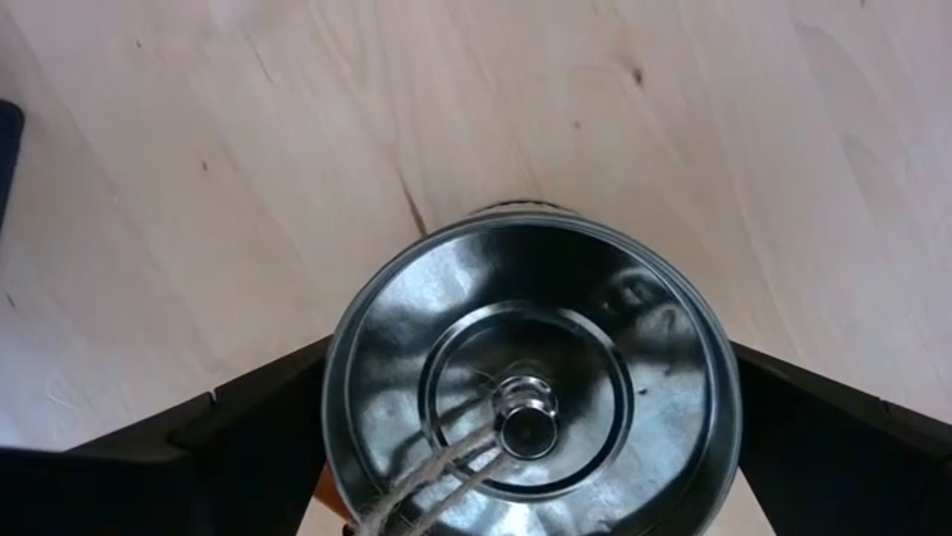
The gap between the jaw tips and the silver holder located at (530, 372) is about 2.4 centimeters.
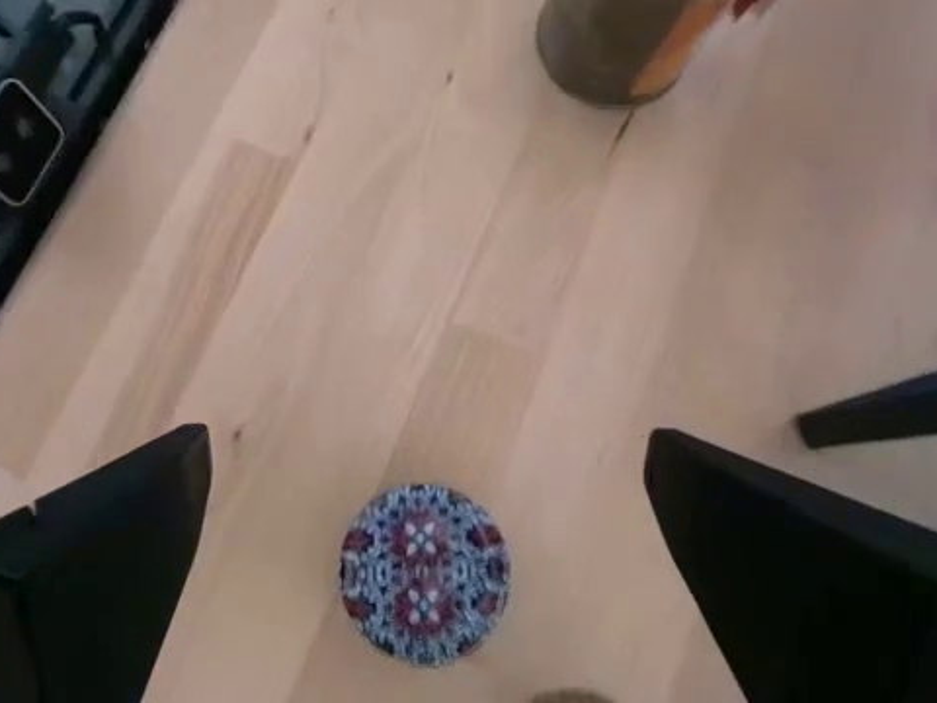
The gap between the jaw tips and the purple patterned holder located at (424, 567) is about 13.1 centimeters.
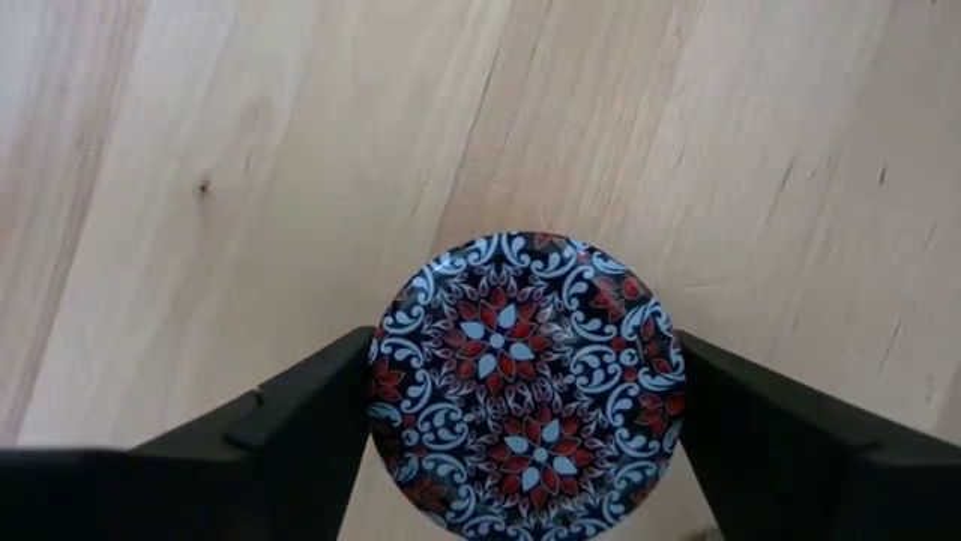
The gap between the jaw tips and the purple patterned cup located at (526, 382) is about 1.8 centimeters.
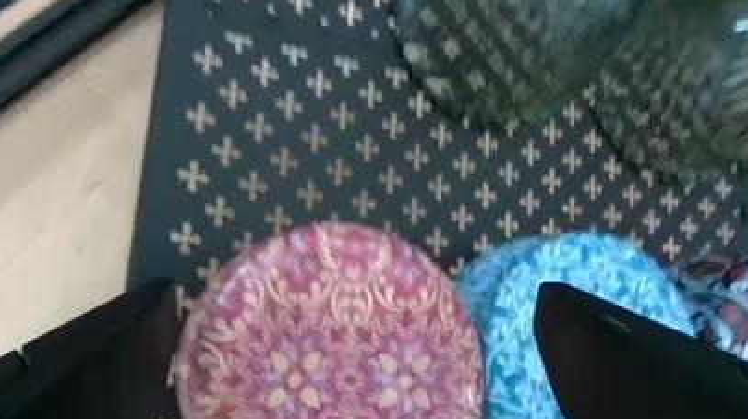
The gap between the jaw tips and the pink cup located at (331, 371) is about 1.5 centimeters.
